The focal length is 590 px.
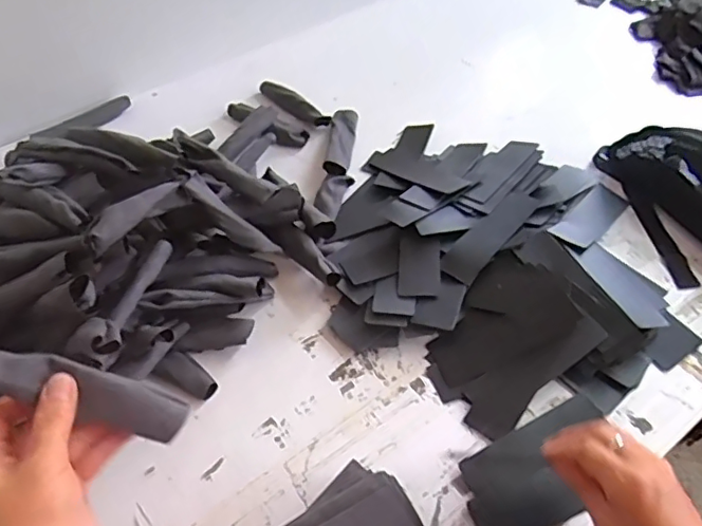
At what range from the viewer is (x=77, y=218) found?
22.44 inches

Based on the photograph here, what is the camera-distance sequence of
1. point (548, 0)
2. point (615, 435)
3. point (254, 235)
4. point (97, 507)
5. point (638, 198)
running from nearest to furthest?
1. point (615, 435)
2. point (97, 507)
3. point (254, 235)
4. point (638, 198)
5. point (548, 0)

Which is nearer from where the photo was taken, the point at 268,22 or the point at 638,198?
the point at 638,198

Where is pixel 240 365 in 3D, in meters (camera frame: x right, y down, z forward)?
(-0.115, 0.108, 0.615)

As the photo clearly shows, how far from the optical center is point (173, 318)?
62.4 cm

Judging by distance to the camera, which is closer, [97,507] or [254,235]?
[97,507]

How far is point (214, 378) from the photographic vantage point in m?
0.60

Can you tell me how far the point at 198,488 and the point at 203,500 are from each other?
12mm

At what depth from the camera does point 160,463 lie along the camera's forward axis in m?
0.55

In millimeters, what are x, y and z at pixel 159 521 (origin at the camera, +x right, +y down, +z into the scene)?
(-168, 227, 517)

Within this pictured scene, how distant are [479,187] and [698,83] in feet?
1.53

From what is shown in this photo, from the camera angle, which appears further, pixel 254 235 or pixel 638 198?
pixel 638 198

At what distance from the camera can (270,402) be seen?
1.928 feet

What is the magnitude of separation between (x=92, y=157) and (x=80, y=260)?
14.5cm

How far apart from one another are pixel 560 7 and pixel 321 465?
3.140 ft

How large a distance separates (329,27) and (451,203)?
59.5 centimetres

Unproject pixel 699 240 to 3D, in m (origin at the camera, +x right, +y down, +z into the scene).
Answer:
(0.420, -0.027, 0.707)

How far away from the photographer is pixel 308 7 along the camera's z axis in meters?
1.13

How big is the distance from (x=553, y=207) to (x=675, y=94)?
0.37 meters

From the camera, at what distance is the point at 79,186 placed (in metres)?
0.63

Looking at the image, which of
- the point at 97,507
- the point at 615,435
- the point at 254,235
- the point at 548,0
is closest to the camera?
the point at 615,435

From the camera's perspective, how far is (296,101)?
88.7 centimetres

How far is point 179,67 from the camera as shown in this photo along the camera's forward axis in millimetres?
1056
